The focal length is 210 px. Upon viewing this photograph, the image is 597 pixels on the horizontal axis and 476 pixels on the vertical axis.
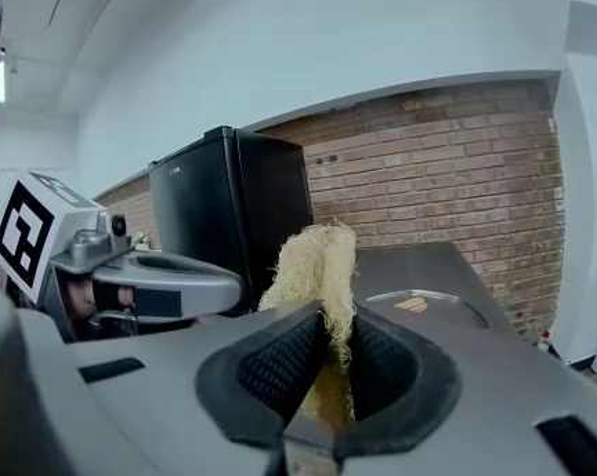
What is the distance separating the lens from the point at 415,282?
563mm

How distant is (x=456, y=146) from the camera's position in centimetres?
65.6

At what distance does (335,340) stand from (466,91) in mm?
1044

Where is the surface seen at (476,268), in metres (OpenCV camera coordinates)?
(0.783, 0.175, 0.750)

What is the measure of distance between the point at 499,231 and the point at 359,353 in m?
1.004

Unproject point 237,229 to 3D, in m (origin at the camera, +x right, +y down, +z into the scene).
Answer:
(-0.144, -0.017, 0.492)

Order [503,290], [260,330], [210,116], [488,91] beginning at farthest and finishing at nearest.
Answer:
[210,116] → [503,290] → [488,91] → [260,330]

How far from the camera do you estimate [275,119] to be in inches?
34.35

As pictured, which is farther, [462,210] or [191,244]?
[462,210]

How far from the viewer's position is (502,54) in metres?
0.354

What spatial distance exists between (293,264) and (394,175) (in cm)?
84.6

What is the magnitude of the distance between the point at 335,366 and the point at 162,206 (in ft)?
2.269

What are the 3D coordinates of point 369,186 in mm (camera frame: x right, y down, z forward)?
(317, -224, 875)

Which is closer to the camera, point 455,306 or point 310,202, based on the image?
point 455,306

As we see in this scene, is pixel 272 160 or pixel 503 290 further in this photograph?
pixel 503 290

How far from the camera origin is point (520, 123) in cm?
48.8

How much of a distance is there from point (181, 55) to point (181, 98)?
35.1cm

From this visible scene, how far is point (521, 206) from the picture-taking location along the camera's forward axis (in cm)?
58.6

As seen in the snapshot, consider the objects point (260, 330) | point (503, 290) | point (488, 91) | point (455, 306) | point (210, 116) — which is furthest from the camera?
point (210, 116)

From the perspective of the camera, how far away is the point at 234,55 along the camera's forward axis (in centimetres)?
85.8

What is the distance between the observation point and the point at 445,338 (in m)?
0.062

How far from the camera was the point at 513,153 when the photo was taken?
54.5 cm

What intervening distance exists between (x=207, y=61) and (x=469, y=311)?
5.348 ft
